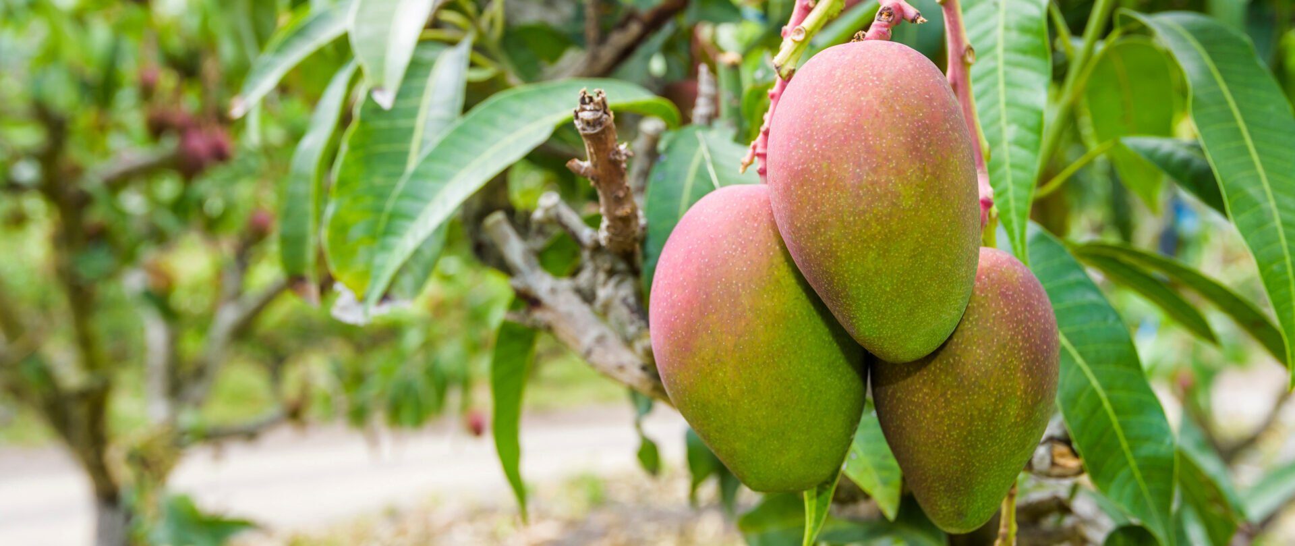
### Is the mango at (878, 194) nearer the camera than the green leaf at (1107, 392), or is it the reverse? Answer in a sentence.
Of the mango at (878, 194) and the green leaf at (1107, 392), the lower depth value goes to the mango.

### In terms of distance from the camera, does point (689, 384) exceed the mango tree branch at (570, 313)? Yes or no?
No

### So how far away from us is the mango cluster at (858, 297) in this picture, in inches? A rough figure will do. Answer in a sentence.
In camera coordinates, the mango cluster at (858, 297) has a depth of 13 inches.

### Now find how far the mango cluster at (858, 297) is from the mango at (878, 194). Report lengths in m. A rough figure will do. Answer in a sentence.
distance from the mango at (878, 194) to the mango cluster at (858, 297) is roughly 0.03 metres

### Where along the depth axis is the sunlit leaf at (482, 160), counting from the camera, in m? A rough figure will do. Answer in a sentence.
From where the picture was taken, the sunlit leaf at (482, 160) is about 0.50 metres away.

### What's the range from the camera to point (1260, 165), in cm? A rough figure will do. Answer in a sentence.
From the lens, point (1260, 165) is about 46 centimetres away.

